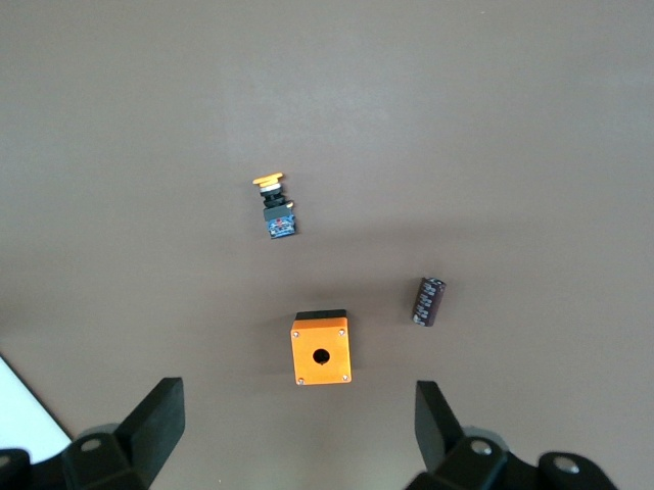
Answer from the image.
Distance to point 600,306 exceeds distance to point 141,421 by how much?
approx. 426 millimeters
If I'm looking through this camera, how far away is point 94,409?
approx. 602 millimeters
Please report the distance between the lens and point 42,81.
approx. 503 millimeters
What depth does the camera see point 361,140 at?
approx. 507 millimeters
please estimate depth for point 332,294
approx. 552 millimeters
